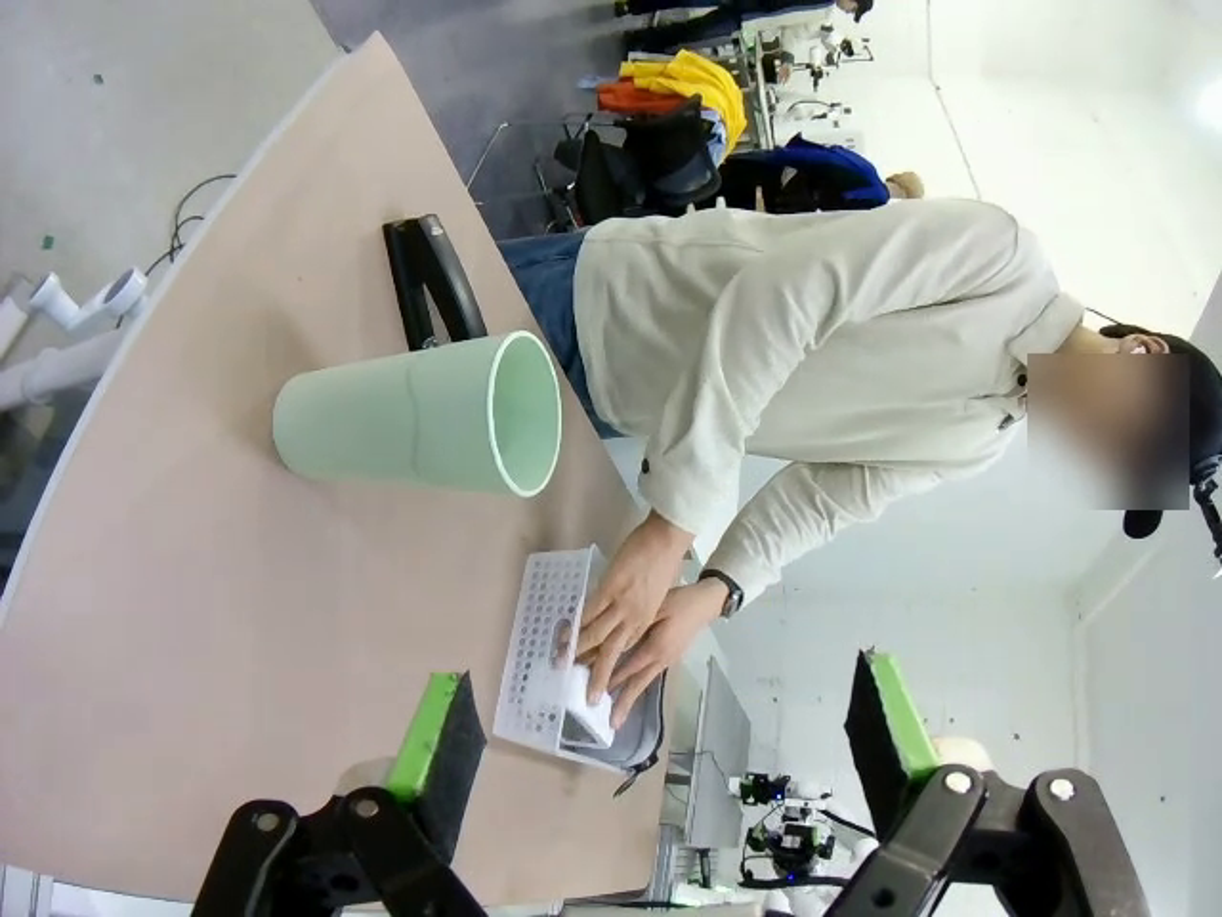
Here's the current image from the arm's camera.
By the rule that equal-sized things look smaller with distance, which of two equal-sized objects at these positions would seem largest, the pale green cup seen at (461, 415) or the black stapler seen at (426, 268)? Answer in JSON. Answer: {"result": "the pale green cup"}
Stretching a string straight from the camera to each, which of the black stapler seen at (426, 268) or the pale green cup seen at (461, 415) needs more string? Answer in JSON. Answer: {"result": "the black stapler"}
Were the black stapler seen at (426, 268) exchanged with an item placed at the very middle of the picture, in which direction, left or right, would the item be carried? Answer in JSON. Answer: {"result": "left"}
